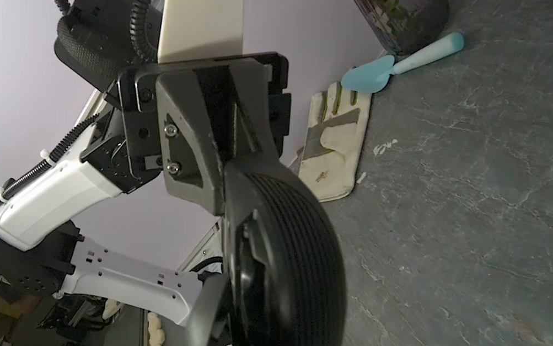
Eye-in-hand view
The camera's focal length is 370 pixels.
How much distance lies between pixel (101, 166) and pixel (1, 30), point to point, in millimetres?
It comes to 450 mm.
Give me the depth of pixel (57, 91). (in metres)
The depth is 0.606 m.
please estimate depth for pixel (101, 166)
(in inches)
It's 11.4 in away.
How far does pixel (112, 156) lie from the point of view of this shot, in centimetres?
28.4 cm, roughly.
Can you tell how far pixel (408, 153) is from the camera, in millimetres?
590 mm, roughly.
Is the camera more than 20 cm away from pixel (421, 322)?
yes
